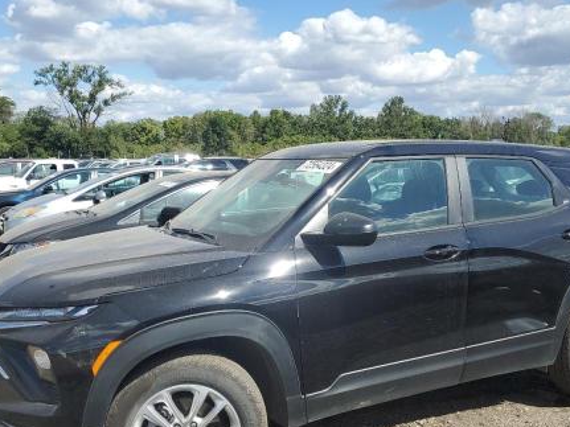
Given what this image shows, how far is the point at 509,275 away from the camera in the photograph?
396 cm

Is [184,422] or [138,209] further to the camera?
[138,209]

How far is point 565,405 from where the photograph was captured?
443cm

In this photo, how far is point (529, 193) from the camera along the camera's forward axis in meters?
4.31

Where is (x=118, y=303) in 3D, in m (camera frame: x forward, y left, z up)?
(3.08, 0.79, -0.43)

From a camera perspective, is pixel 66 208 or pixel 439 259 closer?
pixel 439 259

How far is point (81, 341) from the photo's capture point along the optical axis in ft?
9.79

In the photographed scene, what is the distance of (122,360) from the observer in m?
3.01

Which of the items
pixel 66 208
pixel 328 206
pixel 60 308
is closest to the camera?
pixel 60 308

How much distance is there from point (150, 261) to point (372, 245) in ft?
3.97

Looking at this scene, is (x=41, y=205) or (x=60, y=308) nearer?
(x=60, y=308)

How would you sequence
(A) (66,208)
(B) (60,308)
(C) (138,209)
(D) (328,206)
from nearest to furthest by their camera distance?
(B) (60,308) < (D) (328,206) < (C) (138,209) < (A) (66,208)

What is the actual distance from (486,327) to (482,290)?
0.78 ft

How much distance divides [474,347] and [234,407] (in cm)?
155

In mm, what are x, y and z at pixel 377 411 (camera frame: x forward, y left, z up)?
(4356, -630, -1350)

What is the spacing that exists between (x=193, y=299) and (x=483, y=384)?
8.96ft

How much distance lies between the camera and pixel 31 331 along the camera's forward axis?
120 inches

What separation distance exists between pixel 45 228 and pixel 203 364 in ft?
17.4

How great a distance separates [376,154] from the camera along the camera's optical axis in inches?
155

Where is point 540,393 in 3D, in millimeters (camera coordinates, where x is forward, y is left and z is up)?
(4668, -1877, -1323)

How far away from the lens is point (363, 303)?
3503 mm

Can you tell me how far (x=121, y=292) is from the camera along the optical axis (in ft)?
10.2

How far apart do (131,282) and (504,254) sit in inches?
88.6
